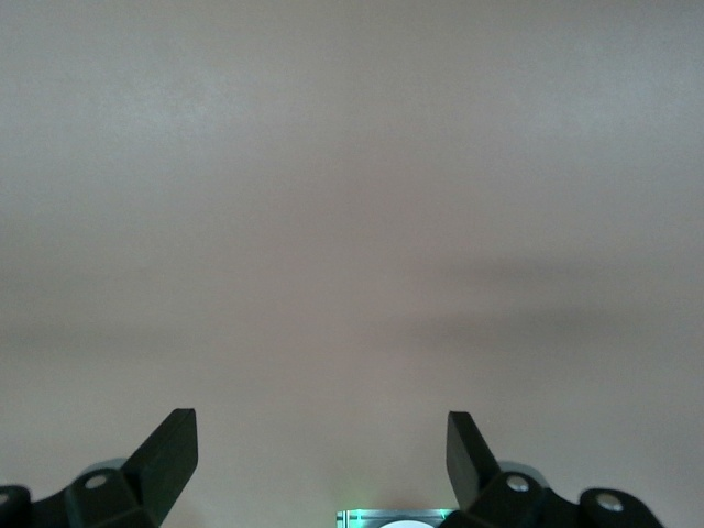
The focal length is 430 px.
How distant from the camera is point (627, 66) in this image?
0.51m

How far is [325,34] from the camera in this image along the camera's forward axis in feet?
1.65

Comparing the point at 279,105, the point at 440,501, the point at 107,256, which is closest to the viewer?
the point at 279,105

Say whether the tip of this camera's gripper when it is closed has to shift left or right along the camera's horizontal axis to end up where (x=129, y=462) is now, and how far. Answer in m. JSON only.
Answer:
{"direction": "left", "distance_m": 0.051}

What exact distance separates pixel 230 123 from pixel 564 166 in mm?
425

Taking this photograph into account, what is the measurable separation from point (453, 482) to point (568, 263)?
1.658 feet

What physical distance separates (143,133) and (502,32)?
1.487 feet

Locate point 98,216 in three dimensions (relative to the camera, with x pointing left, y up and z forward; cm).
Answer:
(33.3, 6.4, 54.9)

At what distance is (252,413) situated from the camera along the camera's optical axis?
618 millimetres

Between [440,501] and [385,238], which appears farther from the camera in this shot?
[440,501]

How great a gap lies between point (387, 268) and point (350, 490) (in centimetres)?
35.4

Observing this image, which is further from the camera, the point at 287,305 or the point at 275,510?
the point at 275,510

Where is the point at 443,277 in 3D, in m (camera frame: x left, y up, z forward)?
(-0.120, -0.016, 0.573)

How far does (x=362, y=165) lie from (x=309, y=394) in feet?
1.08

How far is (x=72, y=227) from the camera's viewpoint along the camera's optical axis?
55.2 centimetres

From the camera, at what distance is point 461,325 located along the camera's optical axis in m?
0.59

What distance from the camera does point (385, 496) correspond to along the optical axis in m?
0.65

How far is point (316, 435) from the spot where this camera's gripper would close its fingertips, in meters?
0.50

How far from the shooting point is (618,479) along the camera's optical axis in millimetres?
650

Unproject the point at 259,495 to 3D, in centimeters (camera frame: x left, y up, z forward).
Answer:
(14.8, -35.5, 65.2)

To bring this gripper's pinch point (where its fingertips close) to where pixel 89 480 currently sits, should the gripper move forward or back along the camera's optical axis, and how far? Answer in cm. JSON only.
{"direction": "back", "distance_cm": 5.9}

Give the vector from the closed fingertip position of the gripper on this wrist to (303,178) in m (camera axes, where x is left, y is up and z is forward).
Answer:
(0.055, 0.170, 0.376)

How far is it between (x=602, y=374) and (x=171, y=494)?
0.64 meters

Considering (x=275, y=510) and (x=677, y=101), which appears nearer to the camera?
(x=677, y=101)

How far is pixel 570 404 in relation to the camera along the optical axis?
0.62m

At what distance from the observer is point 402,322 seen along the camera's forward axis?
587mm

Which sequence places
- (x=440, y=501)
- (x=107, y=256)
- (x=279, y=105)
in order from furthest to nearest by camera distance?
(x=440, y=501) → (x=107, y=256) → (x=279, y=105)
